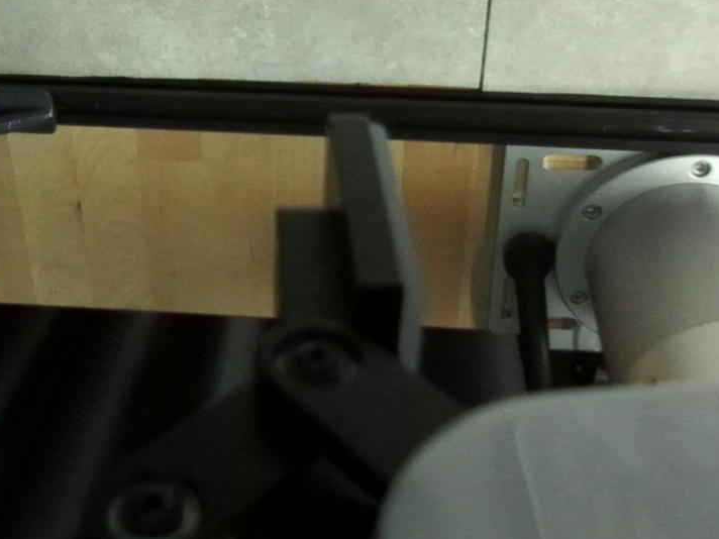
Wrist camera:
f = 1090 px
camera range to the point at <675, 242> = 50 cm
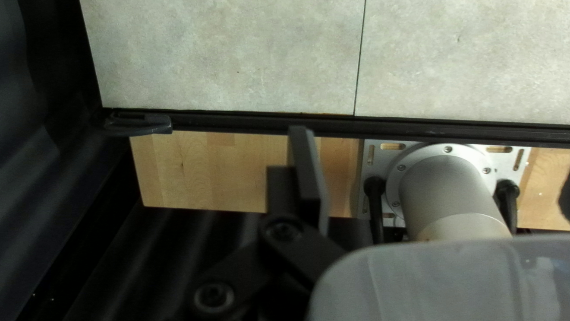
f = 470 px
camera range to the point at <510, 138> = 53 cm
